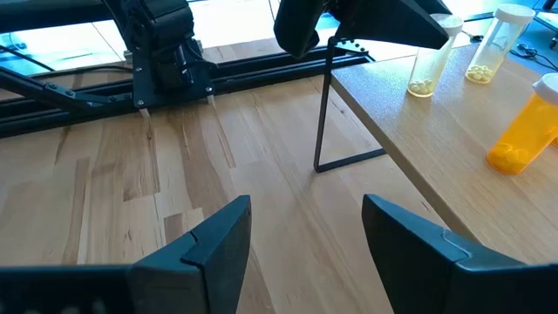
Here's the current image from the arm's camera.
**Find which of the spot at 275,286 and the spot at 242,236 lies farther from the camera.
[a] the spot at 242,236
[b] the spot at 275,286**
b

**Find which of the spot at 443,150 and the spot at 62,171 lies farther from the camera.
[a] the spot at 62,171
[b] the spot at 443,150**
a

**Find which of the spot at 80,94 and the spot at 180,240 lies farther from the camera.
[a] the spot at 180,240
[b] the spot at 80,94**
b

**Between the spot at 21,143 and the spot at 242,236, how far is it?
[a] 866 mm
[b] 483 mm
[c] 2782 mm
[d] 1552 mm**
b

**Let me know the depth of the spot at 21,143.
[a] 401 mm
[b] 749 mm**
a

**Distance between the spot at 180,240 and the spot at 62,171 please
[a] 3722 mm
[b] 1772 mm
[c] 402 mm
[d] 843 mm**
c

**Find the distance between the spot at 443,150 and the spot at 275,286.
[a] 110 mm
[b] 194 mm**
b

